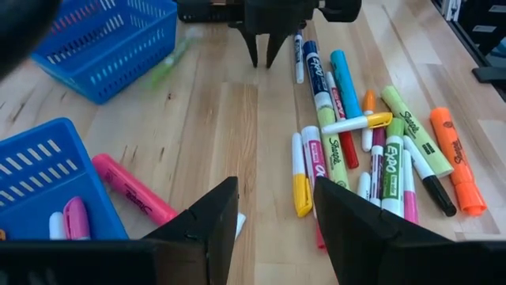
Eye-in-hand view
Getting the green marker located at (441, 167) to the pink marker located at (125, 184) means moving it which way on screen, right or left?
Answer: left
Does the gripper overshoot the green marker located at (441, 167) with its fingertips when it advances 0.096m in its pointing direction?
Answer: no
